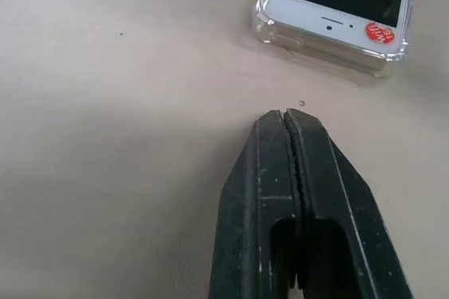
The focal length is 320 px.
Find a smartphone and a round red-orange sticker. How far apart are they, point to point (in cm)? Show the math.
Smartphone: at (335, 3), depth ~ 12.0 cm
Round red-orange sticker: at (383, 35), depth ~ 11.5 cm
Gap across the image ~ 2.1 cm
Depth gap = 12.0 - 11.5 = 0.5 cm
Distance = sqrt(gap across the image**2 + depth gap**2) = sqrt(2.1**2 + 0.5**2) = 2.2 cm
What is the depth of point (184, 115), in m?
0.108
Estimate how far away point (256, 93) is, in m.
0.118
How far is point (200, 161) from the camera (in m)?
0.099
